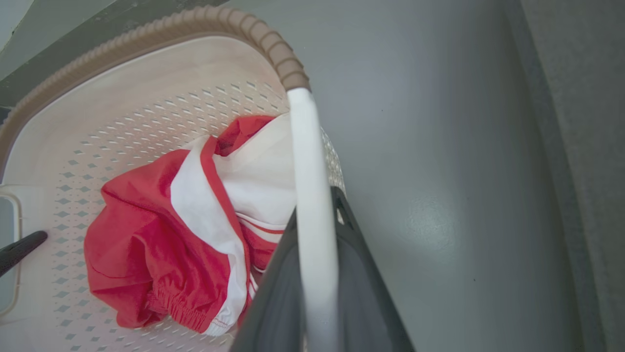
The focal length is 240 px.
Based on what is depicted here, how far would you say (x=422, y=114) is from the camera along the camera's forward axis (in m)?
0.205

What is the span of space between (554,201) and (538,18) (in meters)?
0.137

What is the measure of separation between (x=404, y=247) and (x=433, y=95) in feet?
0.440

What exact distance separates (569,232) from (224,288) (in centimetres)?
25.4

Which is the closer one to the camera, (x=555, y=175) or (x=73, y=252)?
(x=555, y=175)

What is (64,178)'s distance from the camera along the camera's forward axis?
207 millimetres

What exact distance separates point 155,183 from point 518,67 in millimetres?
317

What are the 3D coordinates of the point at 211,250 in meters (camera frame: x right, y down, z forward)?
(-0.081, 0.061, 0.187)

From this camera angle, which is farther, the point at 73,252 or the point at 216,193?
the point at 73,252

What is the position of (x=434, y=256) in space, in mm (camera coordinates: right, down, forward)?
(100, 68, 192)

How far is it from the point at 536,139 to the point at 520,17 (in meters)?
0.102

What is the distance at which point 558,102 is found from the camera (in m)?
0.155

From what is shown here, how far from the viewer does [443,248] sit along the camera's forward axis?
0.191 metres

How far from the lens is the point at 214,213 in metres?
0.174

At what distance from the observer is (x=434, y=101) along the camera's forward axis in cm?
20.4

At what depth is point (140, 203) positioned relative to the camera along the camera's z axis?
198mm

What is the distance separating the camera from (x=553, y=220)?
0.171 m

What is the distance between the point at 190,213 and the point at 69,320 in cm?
16.5

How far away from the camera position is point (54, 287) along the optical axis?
0.198 meters

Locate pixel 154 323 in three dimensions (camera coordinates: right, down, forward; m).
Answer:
(-0.146, 0.138, 0.209)
